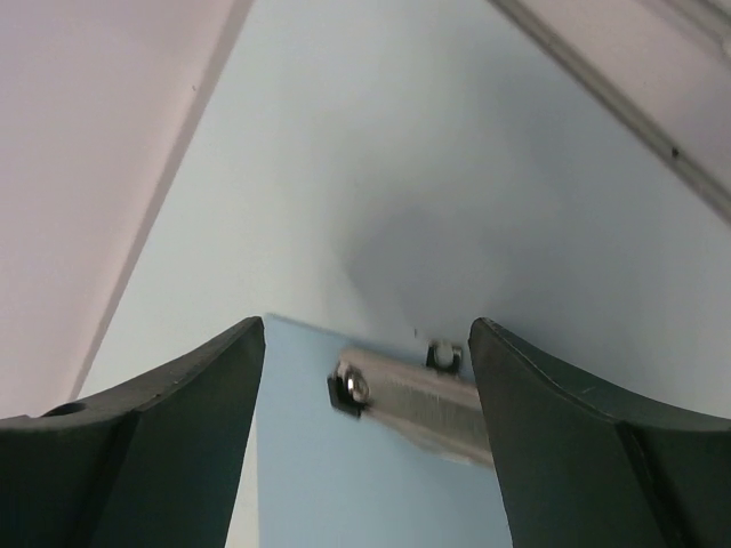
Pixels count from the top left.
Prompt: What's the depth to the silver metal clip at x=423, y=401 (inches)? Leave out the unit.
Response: 7.4

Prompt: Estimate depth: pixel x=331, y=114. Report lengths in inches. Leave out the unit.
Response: 9.3

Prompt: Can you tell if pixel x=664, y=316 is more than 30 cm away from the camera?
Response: No.

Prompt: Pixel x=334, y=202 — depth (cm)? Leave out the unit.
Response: 23.8

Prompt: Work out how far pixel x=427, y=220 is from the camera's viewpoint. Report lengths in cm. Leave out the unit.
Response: 20.4

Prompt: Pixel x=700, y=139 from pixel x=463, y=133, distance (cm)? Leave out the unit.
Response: 8.4

